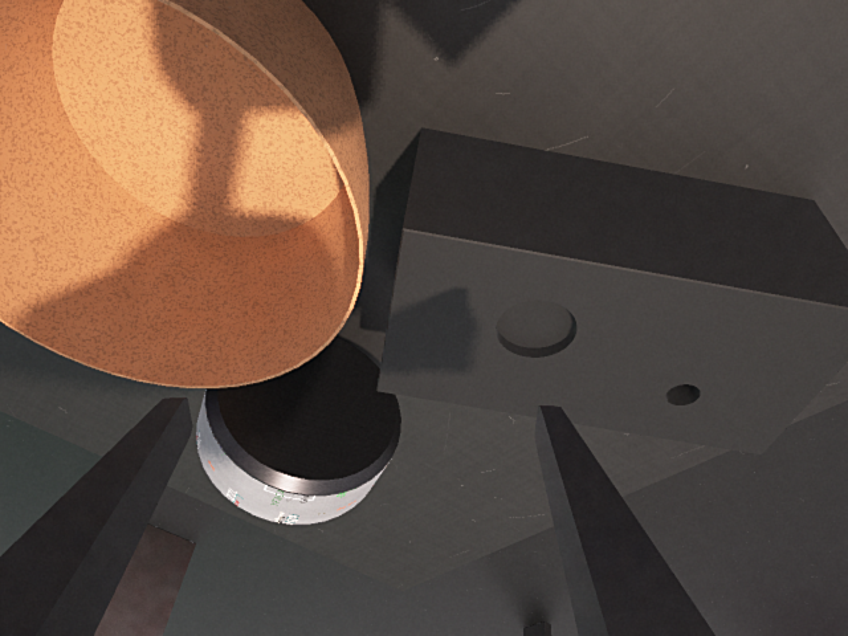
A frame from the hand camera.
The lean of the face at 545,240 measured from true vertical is 0°.
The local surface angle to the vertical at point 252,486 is 75°.
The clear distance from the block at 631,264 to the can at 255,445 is 4.1 cm.
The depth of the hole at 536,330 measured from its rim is 0.4 cm.
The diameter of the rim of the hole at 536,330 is 2.6 cm.
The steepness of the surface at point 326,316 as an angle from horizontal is 85°.
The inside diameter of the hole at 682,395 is 1.1 cm.
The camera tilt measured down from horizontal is 47°.
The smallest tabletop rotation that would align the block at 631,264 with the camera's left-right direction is 9°.
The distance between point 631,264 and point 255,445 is 15.3 cm.
